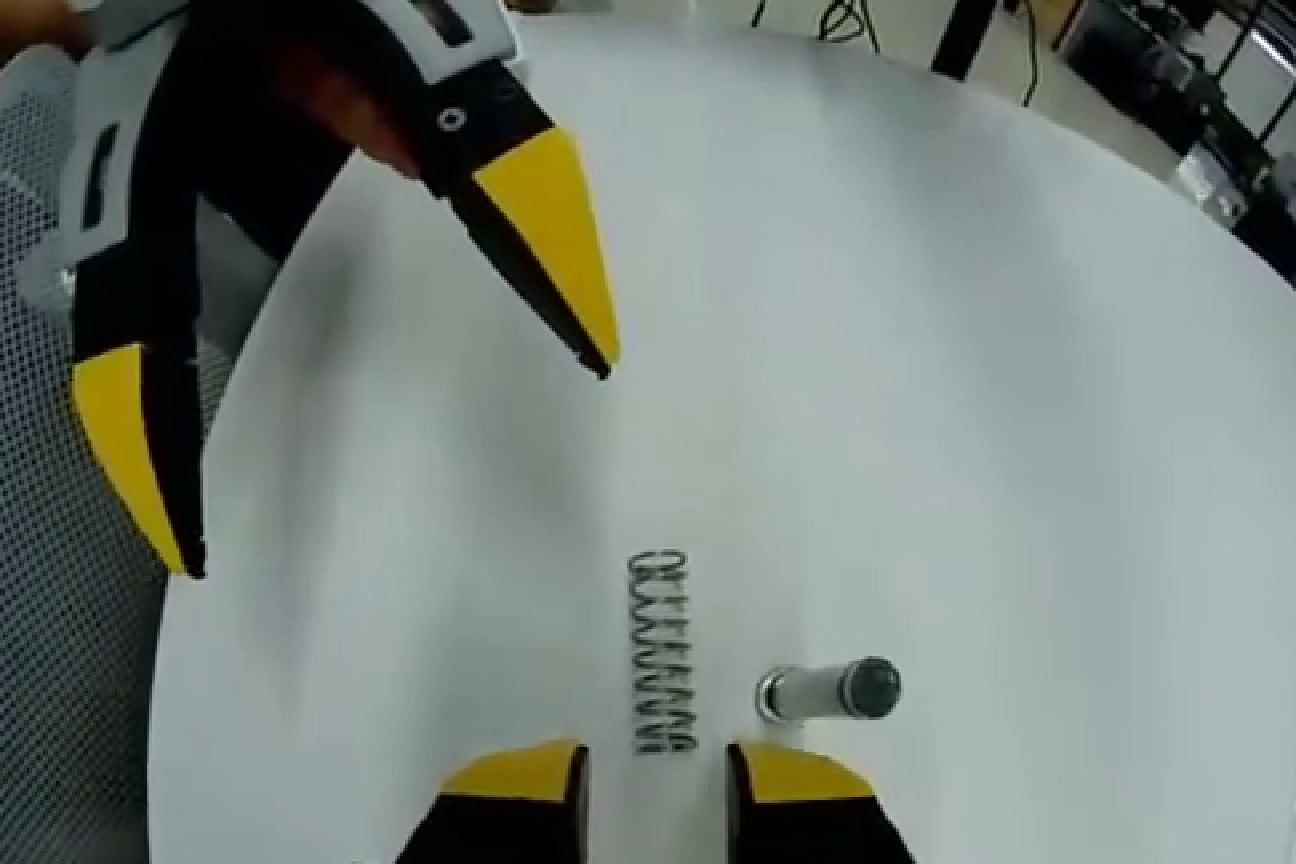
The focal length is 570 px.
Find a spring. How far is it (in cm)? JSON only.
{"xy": [665, 718], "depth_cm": 13.8}
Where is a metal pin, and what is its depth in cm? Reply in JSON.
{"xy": [862, 686], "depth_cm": 8.8}
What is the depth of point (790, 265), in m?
0.200
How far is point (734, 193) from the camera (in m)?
0.214
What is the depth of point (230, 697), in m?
0.133
